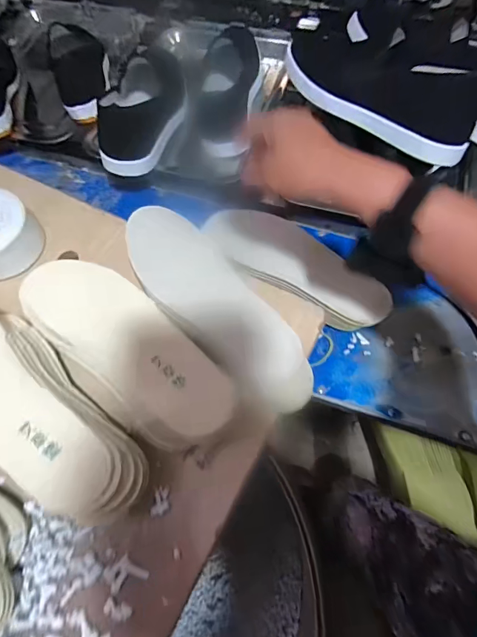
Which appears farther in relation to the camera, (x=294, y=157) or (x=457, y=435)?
(x=457, y=435)

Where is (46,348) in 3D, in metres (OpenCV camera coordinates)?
(-0.200, 0.034, 0.419)

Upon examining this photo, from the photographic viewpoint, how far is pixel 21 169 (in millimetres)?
706

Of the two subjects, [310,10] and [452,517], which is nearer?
[452,517]

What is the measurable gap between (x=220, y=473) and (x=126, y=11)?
0.872 meters

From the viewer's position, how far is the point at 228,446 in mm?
395

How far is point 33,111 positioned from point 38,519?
711 mm

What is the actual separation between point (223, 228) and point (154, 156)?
0.167 meters

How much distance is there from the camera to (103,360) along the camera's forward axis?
15.92 inches

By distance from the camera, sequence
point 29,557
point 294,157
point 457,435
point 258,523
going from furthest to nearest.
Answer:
point 258,523, point 457,435, point 29,557, point 294,157

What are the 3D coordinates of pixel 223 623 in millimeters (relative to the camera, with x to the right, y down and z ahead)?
(-23, 528, 630)

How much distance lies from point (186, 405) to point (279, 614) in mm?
482

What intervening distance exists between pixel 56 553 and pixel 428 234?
42.1 cm

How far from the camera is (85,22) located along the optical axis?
0.806m

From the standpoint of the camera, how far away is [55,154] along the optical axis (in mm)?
700

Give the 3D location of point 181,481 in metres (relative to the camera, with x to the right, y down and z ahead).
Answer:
(-0.056, 0.165, 0.379)

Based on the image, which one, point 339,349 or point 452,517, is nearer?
point 339,349

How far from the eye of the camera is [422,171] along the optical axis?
481mm

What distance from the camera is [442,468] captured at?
0.770m

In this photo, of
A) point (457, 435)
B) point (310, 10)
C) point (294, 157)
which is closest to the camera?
point (294, 157)

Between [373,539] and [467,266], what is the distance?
34.6 centimetres

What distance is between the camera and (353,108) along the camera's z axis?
474 millimetres

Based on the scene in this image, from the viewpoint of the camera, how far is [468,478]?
2.454 ft
